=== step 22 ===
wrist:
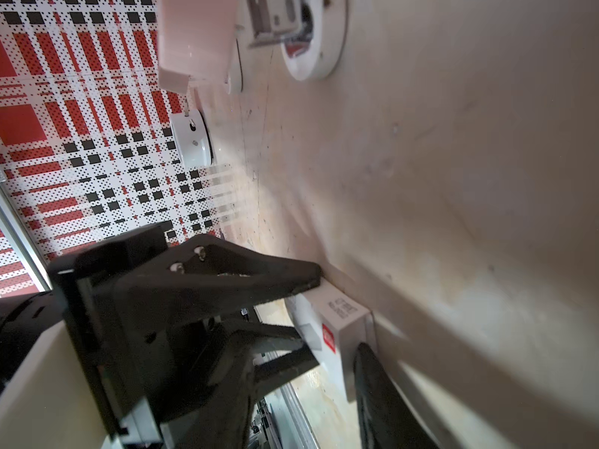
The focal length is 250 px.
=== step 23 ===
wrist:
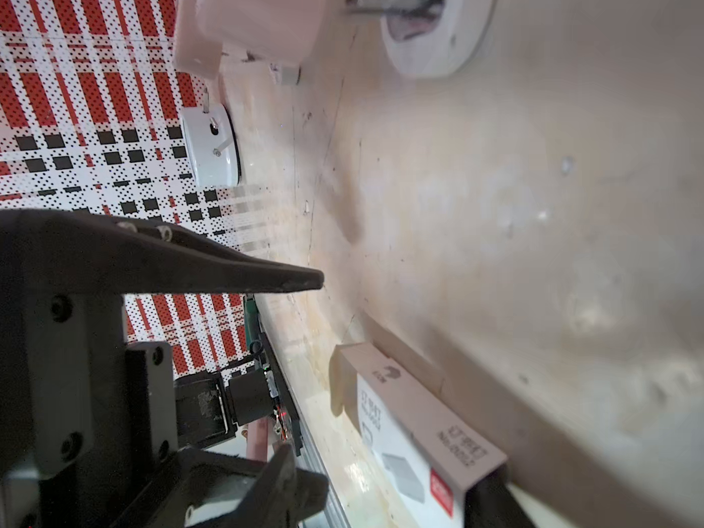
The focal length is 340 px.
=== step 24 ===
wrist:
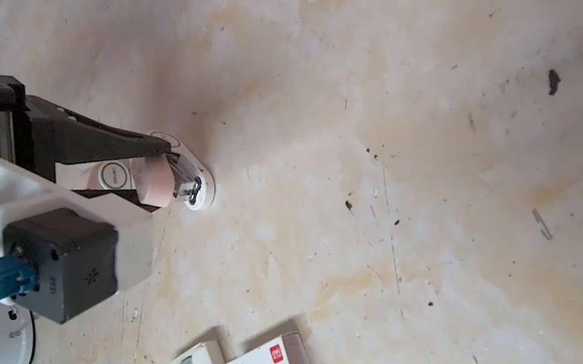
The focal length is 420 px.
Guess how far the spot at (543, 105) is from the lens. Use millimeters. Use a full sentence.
The distance between the lens and the spot at (543, 105) is 158 millimetres.
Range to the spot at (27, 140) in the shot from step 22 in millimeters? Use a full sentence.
As far as I can tell, the spot at (27, 140) in the shot from step 22 is 533 millimetres from the camera.
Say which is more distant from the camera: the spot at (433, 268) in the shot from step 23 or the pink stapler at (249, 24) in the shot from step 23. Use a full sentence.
Comparing the pink stapler at (249, 24) in the shot from step 23 and the spot at (433, 268) in the shot from step 23, the more distant object is the spot at (433, 268) in the shot from step 23.
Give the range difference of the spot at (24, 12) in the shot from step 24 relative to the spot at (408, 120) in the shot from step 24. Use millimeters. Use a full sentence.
Along the optical axis, the spot at (24, 12) in the shot from step 24 is offset behind the spot at (408, 120) in the shot from step 24 by 353 millimetres.
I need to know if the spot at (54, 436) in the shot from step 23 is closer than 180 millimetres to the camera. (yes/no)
yes
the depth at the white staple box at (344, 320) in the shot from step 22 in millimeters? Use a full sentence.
The white staple box at (344, 320) in the shot from step 22 lies at roughly 93 millimetres from the camera.
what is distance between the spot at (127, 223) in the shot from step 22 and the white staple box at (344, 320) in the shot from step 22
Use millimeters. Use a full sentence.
Between the spot at (127, 223) in the shot from step 22 and the white staple box at (344, 320) in the shot from step 22, the distance is 740 millimetres.
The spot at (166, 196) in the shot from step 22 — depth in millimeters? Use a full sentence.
Seen from the camera, the spot at (166, 196) in the shot from step 22 lies at a depth of 685 millimetres.
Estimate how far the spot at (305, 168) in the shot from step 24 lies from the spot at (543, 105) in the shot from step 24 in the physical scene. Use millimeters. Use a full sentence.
Measured in 3D, the distance from the spot at (543, 105) in the shot from step 24 to the spot at (305, 168) in the shot from step 24 is 121 millimetres.
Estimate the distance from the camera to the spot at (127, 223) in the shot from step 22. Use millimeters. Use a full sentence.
Looking through the camera, the spot at (127, 223) in the shot from step 22 is about 663 millimetres away.
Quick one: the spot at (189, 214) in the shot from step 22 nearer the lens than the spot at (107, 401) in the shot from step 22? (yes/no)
no
